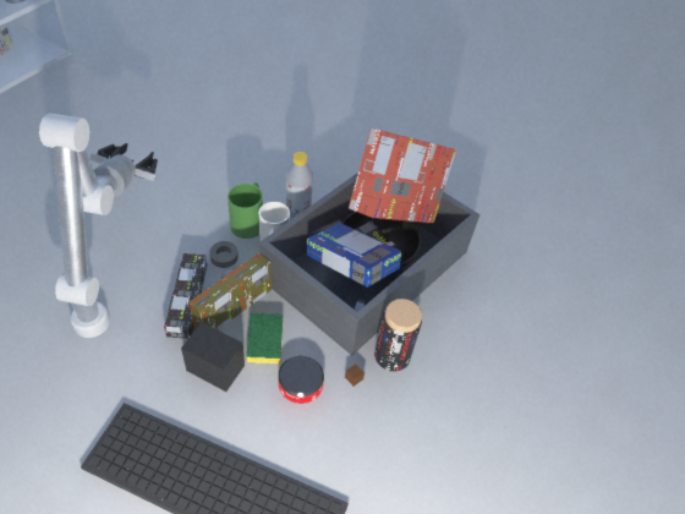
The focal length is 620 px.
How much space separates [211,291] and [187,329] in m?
0.089

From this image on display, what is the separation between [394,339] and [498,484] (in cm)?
29.5

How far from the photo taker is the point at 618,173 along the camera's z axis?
5.273ft

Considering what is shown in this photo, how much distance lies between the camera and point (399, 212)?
1.242 meters

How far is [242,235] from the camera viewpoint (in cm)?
136.6

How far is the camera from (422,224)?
1.427 meters

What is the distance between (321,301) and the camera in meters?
1.167

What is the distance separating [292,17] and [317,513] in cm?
155.5

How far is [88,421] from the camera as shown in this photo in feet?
3.498

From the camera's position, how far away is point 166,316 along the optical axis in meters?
1.180

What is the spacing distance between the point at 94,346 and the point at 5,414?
0.637 ft

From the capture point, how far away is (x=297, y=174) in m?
1.335

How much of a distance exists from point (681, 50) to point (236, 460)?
6.013ft

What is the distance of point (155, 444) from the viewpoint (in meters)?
1.037

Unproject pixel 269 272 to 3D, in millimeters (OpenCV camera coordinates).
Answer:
(-147, 31, 1236)

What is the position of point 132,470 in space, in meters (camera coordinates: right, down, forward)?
(-0.351, 0.358, 1.004)

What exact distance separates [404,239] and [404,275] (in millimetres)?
198

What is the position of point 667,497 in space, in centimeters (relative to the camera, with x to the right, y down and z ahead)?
(54.1, 40.3, 107.7)
